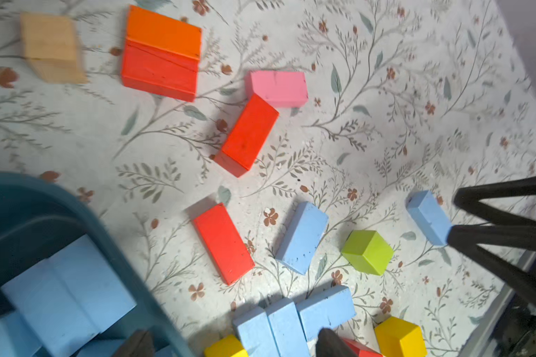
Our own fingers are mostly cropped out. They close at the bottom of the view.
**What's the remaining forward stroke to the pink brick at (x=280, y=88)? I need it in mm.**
180 millimetres

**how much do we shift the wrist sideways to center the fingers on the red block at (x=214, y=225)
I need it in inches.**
0.8 inches left

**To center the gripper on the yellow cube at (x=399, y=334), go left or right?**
right

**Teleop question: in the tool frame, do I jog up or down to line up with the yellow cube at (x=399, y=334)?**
down

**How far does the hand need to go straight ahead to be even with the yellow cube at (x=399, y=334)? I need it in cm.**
9.3 centimetres

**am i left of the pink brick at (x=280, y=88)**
yes

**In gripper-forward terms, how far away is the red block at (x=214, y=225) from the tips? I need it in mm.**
104 millimetres

